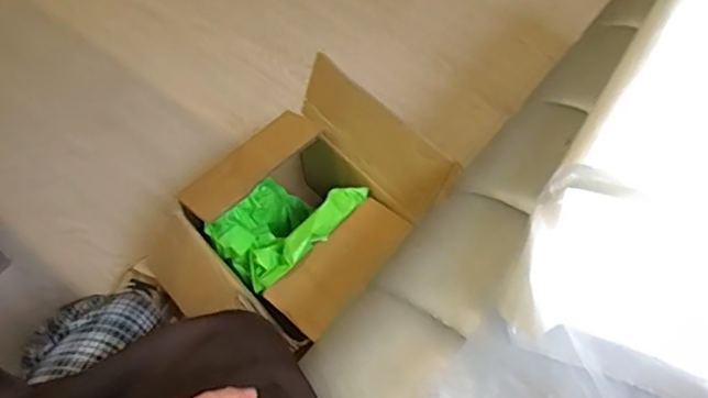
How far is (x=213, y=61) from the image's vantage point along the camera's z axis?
141.6 cm

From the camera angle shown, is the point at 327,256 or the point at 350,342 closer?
the point at 350,342

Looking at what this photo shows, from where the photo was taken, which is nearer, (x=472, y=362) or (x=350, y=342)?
(x=472, y=362)

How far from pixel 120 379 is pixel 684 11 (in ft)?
2.090

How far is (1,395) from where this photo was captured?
49.9cm

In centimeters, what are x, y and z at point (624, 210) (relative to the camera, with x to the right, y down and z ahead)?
(23.1, 1.0, 54.3)

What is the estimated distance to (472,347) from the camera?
1.709 feet

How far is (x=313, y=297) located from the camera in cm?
83.0

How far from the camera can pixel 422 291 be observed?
24.01 inches

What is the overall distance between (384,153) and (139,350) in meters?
0.438

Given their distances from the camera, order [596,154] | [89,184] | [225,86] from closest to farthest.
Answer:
[596,154] → [89,184] → [225,86]

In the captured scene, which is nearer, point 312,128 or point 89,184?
point 312,128

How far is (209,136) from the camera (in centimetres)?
133.2

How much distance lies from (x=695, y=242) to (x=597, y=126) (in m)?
0.134

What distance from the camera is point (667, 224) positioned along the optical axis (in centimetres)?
53.7

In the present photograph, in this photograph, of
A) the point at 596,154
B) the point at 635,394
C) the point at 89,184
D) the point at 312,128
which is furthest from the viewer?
the point at 89,184

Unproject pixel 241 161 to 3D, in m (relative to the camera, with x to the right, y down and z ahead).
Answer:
(-0.159, -0.053, 0.897)

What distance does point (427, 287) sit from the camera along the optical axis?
61.1cm

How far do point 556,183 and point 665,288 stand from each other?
124 mm

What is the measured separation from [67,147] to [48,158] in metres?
0.048

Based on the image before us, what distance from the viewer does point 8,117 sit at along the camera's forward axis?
1270 mm

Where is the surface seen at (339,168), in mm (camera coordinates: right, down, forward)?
(-26, -52, 1101)

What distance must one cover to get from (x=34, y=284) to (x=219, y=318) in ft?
2.170
